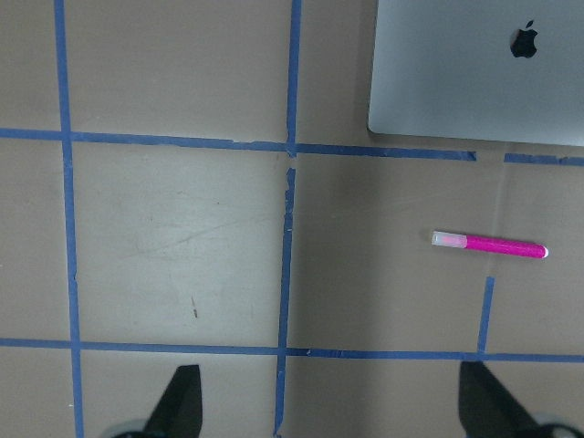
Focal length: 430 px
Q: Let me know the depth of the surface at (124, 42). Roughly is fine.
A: About 43 cm
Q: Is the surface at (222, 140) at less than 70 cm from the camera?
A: Yes
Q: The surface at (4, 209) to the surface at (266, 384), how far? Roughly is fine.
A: About 36 cm
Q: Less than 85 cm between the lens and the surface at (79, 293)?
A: Yes
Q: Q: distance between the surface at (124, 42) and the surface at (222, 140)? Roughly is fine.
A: About 14 cm
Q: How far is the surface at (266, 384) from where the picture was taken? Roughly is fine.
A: About 52 cm
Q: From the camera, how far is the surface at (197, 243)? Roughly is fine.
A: About 48 cm
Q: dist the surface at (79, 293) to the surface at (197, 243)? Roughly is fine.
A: About 15 cm
